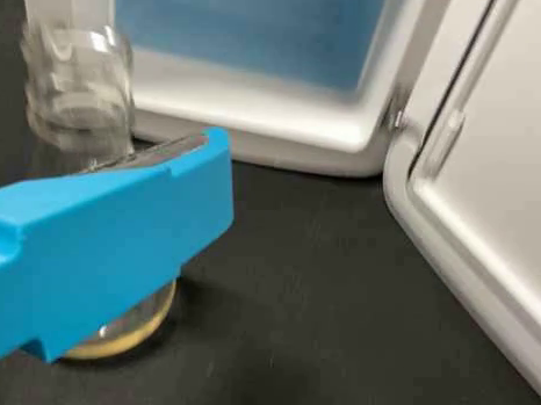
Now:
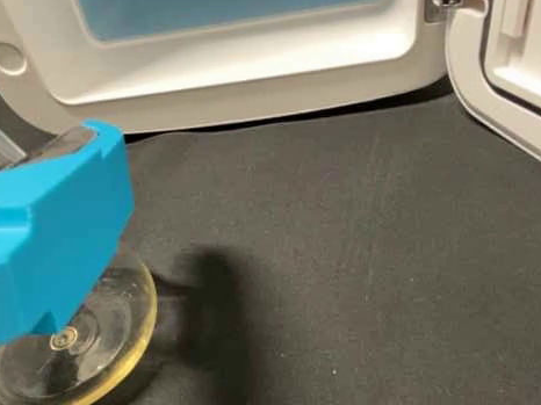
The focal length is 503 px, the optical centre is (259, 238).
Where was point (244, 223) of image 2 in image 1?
[215, 239]
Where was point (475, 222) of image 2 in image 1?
[376, 287]
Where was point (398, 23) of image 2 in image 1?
[359, 120]
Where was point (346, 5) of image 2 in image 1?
[323, 91]
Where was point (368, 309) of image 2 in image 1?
[296, 328]
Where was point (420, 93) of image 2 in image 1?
[360, 180]
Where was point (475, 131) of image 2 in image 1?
[389, 221]
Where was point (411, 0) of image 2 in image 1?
[374, 115]
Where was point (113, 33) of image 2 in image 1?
[129, 39]
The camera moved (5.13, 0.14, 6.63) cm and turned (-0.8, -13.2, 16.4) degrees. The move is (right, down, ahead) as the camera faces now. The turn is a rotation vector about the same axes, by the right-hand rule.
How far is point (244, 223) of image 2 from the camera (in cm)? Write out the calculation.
In image 1: (215, 239)
Lens distortion: small
Without the rotation = (215, 239) rotated by (0.8, 13.2, -16.4) degrees = (331, 228)
Shift in x = 331 - 244 = 87 px
Pixels from centre = 331 - 259 = 72 px
Depth = (focal length * move right - pixels from centre * move ahead) / shift = (503 * 5.13 - 72 * 6.63) / 87 = (2580.39 - 477.36) / 87 = 2103.03 / 87 = 24.2 cm
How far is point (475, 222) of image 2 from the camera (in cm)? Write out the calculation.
In image 1: (376, 287)
Lens distortion: small
Without the rotation = (376, 287) rotated by (0.8, 13.2, -16.4) degrees = (515, 228)
Shift in x = 515 - 475 = 40 px
Pixels from centre = 515 - 259 = 256 px
Depth = (focal length * move right - pixels from centre * move ahead) / shift = (503 * 5.13 - 256 * 6.63) / 40 = (2580.39 - 1697.28) / 40 = 883.11 / 40 = 22.1 cm
